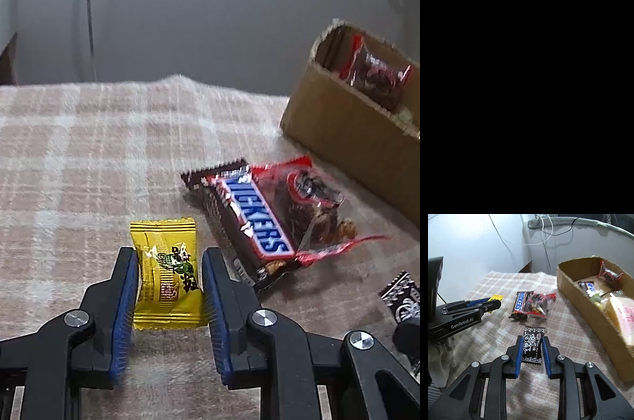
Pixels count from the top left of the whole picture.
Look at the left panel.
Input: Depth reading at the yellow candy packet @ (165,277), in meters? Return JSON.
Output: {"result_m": 0.110}
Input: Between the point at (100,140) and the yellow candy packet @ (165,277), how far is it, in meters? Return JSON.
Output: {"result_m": 0.113}
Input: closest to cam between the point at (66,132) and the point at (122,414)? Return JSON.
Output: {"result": "point at (122,414)"}
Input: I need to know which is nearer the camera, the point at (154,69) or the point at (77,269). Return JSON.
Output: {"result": "point at (77,269)"}
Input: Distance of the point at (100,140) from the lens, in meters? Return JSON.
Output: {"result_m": 0.187}
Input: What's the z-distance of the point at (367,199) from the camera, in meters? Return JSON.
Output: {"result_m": 0.217}
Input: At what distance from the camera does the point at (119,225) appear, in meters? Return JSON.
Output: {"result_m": 0.159}
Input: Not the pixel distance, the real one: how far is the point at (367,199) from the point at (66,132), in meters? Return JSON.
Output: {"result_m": 0.212}
